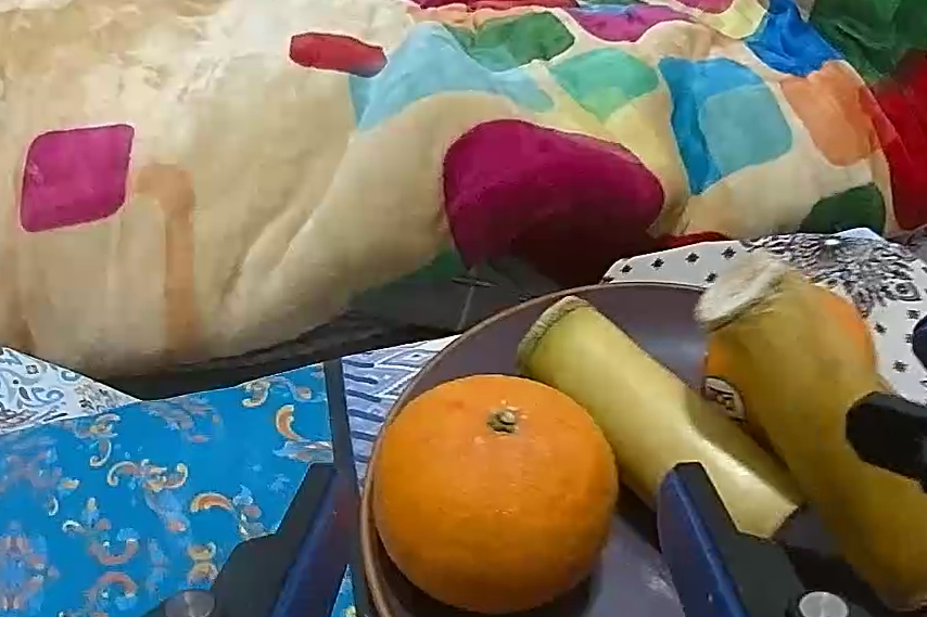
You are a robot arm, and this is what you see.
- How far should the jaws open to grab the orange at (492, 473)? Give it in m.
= 0.063
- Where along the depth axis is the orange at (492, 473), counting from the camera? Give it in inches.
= 6.2
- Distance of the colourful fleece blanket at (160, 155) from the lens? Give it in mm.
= 402
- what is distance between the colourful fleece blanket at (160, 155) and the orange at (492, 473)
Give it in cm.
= 36.9
